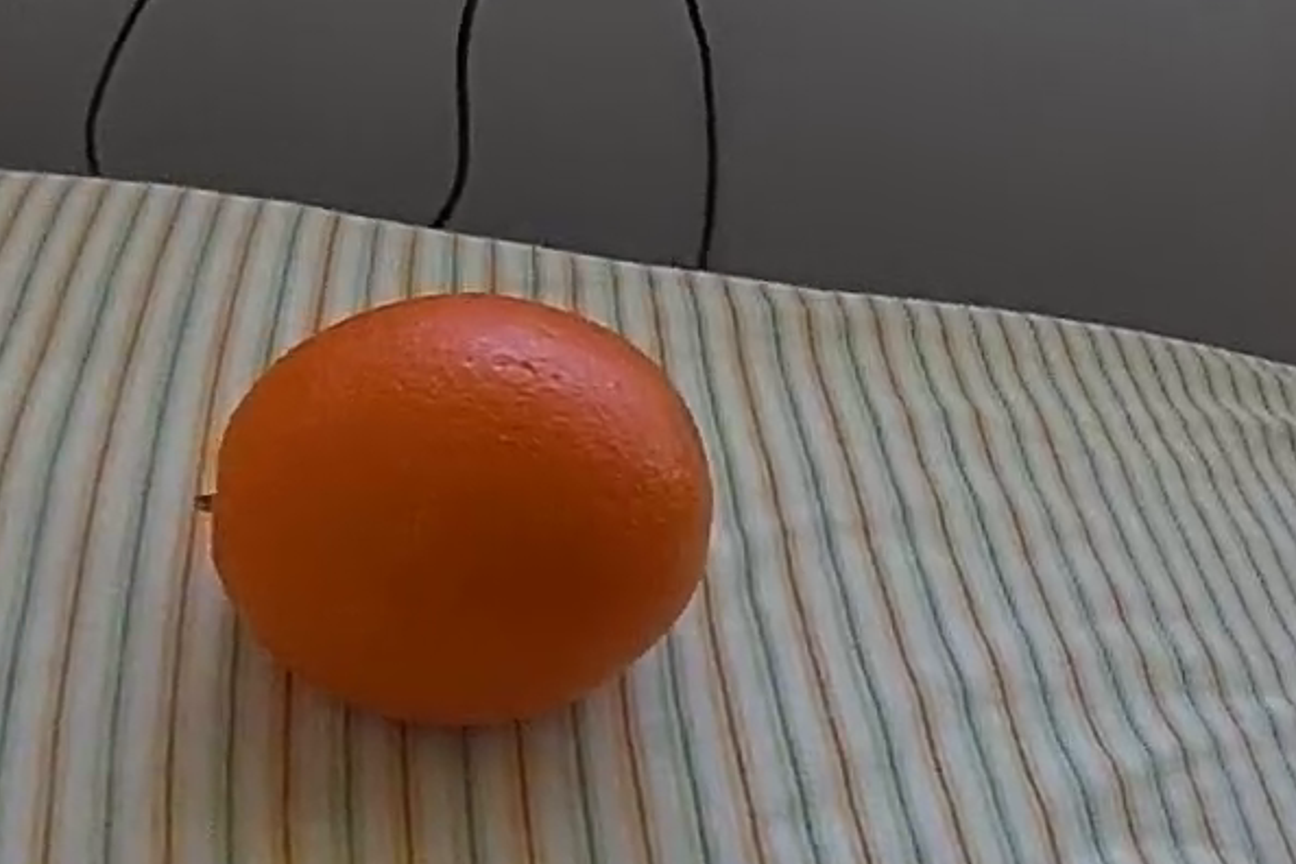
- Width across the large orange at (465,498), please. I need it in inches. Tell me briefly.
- Just about 2.8 inches.
